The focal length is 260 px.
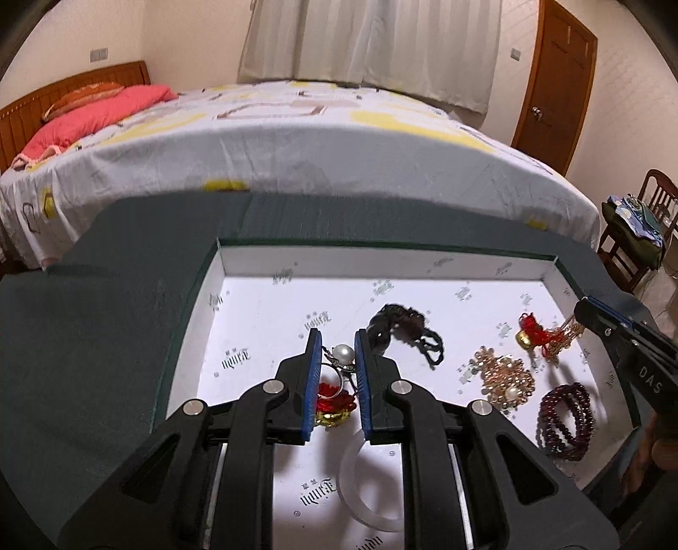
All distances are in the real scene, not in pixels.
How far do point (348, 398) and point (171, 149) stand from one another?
436 millimetres

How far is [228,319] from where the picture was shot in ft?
0.537

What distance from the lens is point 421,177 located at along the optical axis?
360mm

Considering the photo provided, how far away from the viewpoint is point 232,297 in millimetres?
177

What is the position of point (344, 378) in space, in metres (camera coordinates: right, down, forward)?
(0.003, 0.060, 0.143)

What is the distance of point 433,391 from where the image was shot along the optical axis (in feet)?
0.461

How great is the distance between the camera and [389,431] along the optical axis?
65 mm

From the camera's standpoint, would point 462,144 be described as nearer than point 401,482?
No

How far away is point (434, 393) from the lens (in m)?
0.139

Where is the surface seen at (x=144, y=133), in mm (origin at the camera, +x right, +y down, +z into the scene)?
(-381, -275, 348)

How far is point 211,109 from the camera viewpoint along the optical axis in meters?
0.499

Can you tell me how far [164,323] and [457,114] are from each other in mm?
1992

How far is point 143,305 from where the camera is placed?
0.161 metres

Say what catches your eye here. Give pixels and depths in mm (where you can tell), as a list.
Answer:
- pearl pendant (343, 353)
- dark green tablecloth (106, 338)
- dark red bead bracelet (565, 416)
- white tray (381, 264): 198 mm
- door (554, 85)
- white bangle (373, 491)

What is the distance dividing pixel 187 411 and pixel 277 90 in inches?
43.91

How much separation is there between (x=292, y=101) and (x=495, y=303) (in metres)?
0.667

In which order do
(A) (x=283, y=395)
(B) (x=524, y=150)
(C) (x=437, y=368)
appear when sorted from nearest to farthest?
(A) (x=283, y=395), (C) (x=437, y=368), (B) (x=524, y=150)

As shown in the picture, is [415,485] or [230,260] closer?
[415,485]
